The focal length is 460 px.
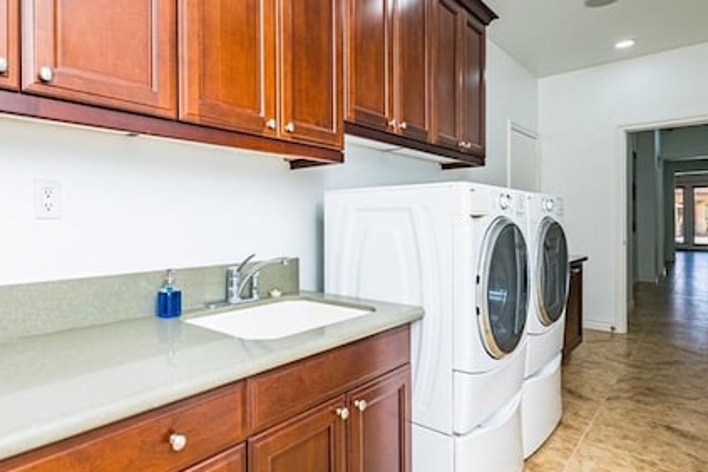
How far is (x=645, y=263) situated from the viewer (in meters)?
8.52

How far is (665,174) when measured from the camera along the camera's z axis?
11.5 metres

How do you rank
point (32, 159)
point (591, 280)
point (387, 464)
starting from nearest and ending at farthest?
point (32, 159) → point (387, 464) → point (591, 280)

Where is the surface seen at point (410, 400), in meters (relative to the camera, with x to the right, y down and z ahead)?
(0.21, 0.63, 1.82)

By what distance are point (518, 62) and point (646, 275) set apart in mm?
5685

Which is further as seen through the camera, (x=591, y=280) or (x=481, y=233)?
(x=591, y=280)

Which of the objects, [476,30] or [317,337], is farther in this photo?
[476,30]

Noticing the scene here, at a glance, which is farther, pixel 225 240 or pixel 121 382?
pixel 225 240

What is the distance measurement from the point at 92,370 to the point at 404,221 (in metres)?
1.22

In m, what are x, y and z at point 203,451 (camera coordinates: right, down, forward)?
(-0.35, 0.49, 1.04)

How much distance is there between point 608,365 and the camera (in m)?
3.86

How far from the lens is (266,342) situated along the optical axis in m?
1.28

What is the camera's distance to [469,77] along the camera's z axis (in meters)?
2.84

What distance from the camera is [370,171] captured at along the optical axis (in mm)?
2678

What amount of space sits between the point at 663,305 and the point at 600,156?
2693 millimetres

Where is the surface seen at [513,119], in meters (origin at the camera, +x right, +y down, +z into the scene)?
(1.47, -1.10, 4.48)

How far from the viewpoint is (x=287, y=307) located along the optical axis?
77.0 inches

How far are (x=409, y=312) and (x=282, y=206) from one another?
0.77m

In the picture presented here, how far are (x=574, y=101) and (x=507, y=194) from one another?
3.49 m

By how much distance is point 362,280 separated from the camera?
2.00 meters

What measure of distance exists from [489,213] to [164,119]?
1258 millimetres

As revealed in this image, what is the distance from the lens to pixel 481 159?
3.07 m

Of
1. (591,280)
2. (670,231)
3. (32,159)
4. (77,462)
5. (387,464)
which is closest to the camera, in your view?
(77,462)
